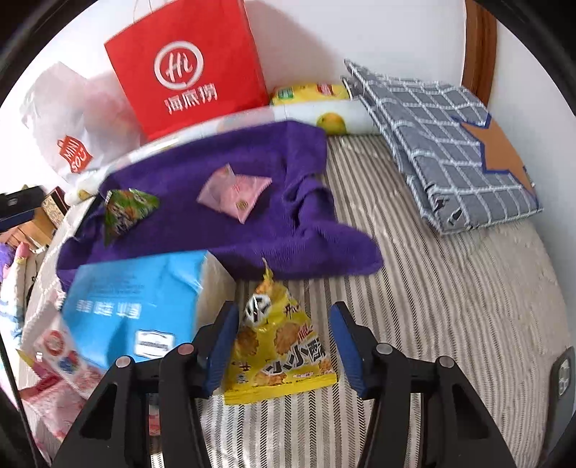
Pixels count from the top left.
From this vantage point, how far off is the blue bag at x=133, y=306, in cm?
11.0 centimeters.

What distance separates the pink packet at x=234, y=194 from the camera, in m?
0.208 meters.

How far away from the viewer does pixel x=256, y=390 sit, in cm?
10.8 centimeters.

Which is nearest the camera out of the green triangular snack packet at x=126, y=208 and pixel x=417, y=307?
Pixel x=417, y=307.

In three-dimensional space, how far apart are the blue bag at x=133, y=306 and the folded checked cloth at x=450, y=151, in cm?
34.7 centimeters.

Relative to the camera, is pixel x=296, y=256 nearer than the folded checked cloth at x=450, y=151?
Yes.

